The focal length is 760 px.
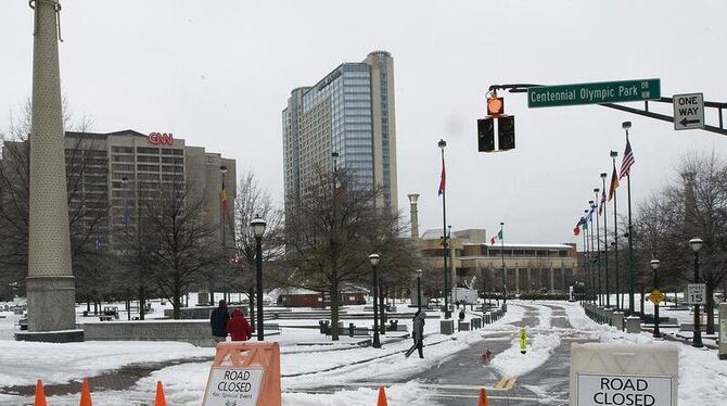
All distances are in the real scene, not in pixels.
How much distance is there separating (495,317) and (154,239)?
2975 cm

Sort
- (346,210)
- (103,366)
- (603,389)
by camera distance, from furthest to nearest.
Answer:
(346,210), (103,366), (603,389)

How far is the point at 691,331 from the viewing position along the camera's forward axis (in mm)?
39906

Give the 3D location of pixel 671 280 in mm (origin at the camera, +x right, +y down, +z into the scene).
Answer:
(19750, 4981, 48656)

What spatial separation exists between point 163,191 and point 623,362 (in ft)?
119

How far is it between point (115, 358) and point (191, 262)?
53.4ft

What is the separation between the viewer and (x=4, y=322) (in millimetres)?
57000

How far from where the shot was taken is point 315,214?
3381 cm

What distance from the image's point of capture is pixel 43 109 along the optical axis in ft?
83.7

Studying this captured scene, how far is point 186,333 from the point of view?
28641mm

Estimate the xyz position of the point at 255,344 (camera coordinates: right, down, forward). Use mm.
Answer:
(-1375, 1803, 9648)

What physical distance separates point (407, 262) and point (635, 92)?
19387mm

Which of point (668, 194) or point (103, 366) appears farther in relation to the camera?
point (668, 194)

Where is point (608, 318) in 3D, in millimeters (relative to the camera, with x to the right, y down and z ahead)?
(15326, 7238, 47469)

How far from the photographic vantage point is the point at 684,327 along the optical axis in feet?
136

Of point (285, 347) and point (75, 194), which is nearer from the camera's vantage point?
point (285, 347)

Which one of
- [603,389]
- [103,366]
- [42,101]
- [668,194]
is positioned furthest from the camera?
[668,194]

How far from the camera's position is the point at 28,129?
35938 millimetres

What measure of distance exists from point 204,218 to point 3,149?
19.0 metres

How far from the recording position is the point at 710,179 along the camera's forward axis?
42.9 m

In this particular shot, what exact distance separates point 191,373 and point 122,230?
93.1 ft

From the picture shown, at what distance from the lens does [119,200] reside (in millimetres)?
67312

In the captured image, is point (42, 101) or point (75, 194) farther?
point (75, 194)
